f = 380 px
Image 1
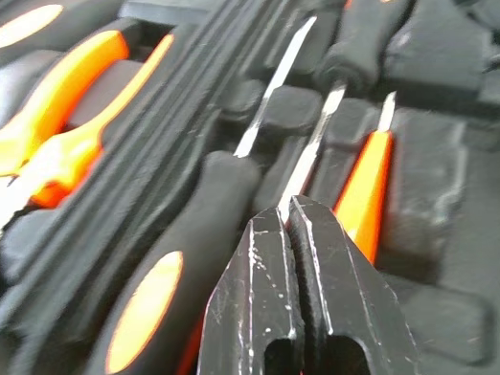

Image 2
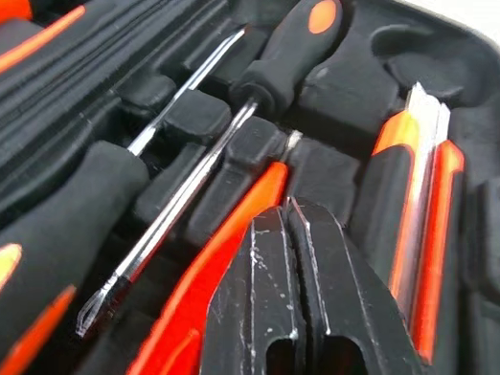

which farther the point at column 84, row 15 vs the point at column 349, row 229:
point at column 84, row 15
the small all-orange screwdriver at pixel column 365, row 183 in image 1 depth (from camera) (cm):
10.5
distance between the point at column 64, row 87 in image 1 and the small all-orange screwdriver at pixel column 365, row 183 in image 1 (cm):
11.9
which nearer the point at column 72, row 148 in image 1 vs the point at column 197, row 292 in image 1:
point at column 197, row 292 in image 1
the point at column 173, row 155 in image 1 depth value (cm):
12.0
